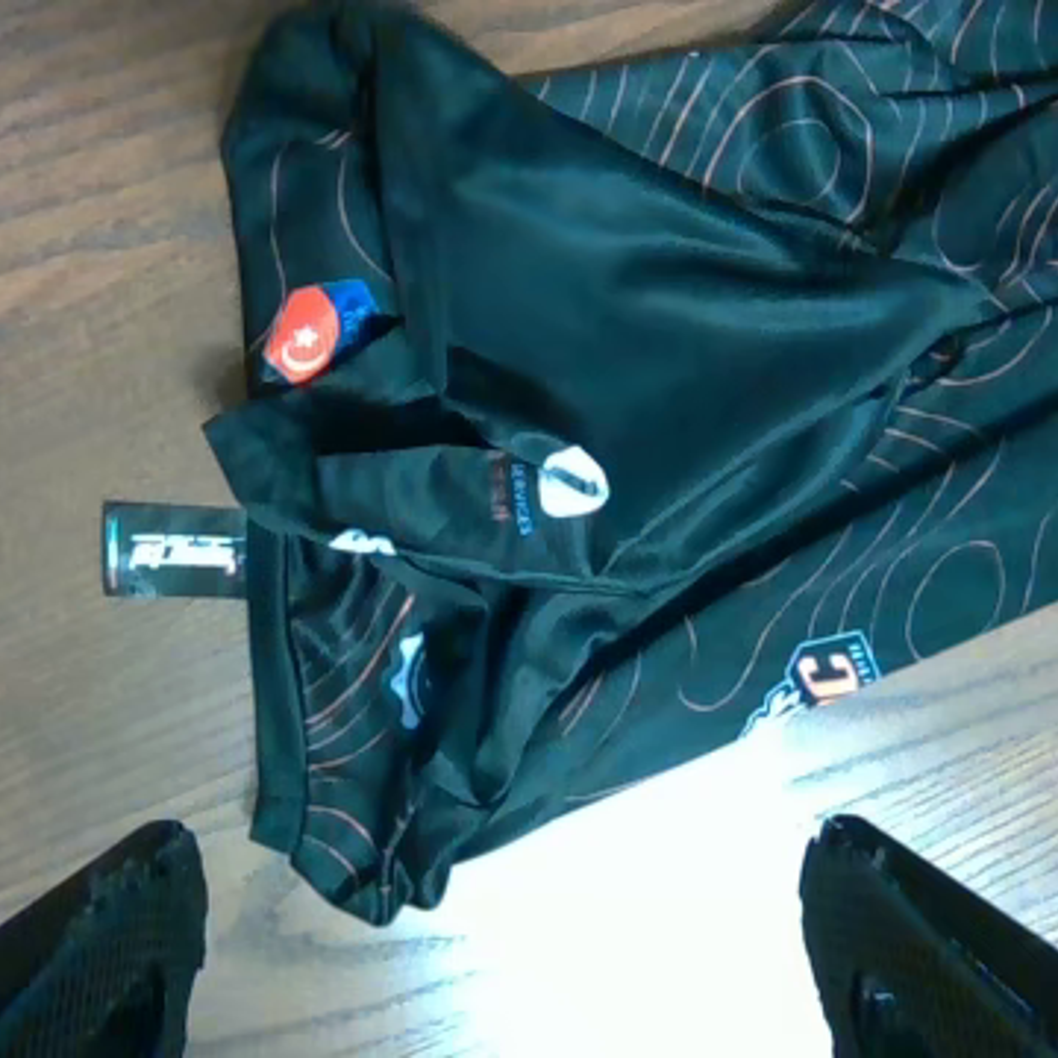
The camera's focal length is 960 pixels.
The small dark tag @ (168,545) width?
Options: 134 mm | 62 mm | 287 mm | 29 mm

29 mm

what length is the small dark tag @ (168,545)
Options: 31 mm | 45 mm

45 mm

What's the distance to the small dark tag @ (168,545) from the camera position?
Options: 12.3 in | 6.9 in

12.3 in

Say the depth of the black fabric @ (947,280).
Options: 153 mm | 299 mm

299 mm

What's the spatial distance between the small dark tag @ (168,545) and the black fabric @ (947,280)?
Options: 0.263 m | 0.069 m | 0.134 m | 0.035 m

0.263 m

